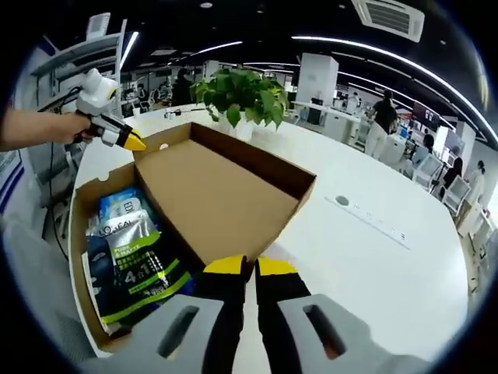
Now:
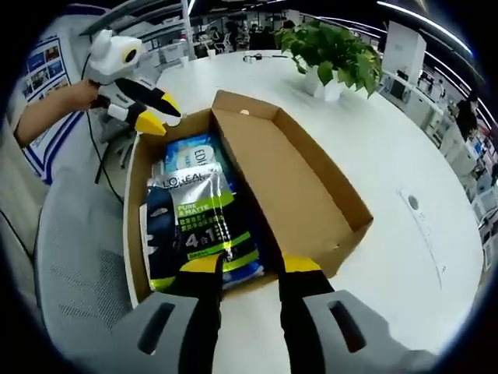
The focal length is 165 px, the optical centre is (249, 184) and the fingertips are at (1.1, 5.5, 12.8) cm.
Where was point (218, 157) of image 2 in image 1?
[144, 205]
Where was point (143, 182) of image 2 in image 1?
[82, 233]
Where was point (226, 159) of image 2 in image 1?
[150, 205]
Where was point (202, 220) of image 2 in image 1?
[136, 258]
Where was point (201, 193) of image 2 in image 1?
[132, 236]
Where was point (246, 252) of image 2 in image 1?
[179, 277]
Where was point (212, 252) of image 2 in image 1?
[150, 282]
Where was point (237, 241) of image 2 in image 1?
[169, 269]
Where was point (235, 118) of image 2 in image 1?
[154, 158]
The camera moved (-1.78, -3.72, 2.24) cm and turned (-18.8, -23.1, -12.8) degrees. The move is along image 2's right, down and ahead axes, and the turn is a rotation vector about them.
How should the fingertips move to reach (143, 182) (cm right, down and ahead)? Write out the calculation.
Match in image 1: (82, 233)
Lens distortion: too large to triangulate
Estimated depth ≈ 22.9 cm
Right of the camera ≈ -17.4 cm
Down from the camera ≈ -0.2 cm
From the fingertips = (right, down, depth) − fingertips = (-17.4, -0.2, 22.9) − (1.1, 5.5, 12.8) = (-18.5, -5.7, 10.1) cm
Between the fingers? no
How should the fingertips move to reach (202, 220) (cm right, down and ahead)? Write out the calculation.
Match in image 1: (136, 258)
Lens distortion: too large to triangulate
Estimated depth ≈ 18.2 cm
Right of the camera ≈ -5.5 cm
Down from the camera ≈ 4.3 cm
From the fingertips = (right, down, depth) − fingertips = (-5.5, 4.3, 18.2) − (1.1, 5.5, 12.8) = (-6.6, -1.2, 5.4) cm
Between the fingers? no
